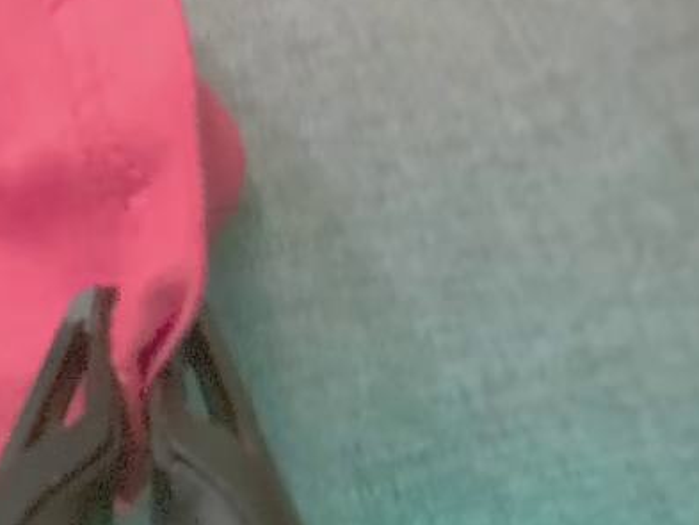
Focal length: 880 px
Query: So how far away from us is pixel (381, 143) in this picture?
Result: 12.8 centimetres.
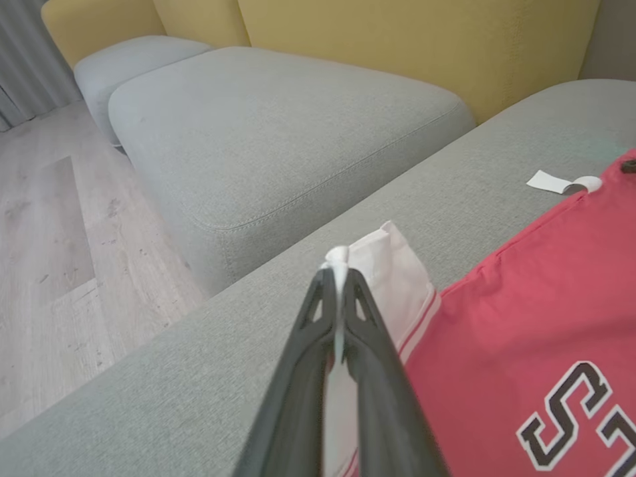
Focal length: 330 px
Query: So how far away from us is the yellow backrest at (418, 44) in this picture?
Result: 68.0 centimetres.
